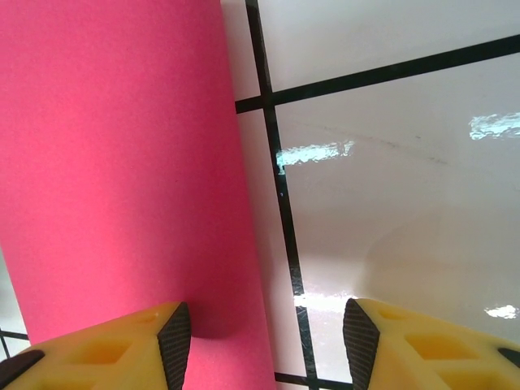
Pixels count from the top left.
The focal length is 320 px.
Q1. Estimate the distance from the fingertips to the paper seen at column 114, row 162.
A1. Something like 2.6 inches.

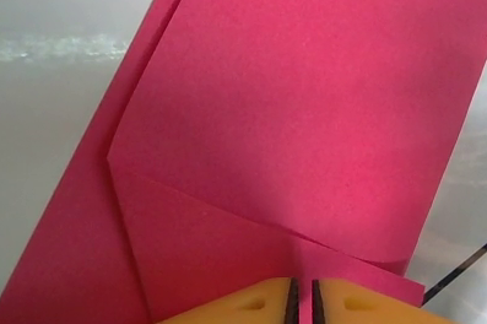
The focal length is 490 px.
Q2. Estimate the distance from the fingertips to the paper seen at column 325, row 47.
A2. Something like 2.0 inches.

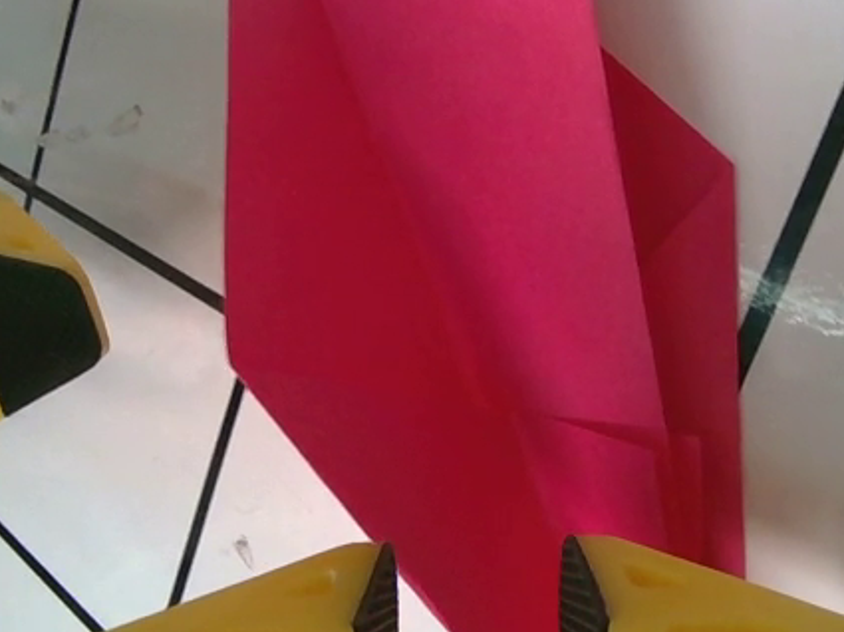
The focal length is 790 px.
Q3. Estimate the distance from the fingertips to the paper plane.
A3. Something like 2.4 inches.

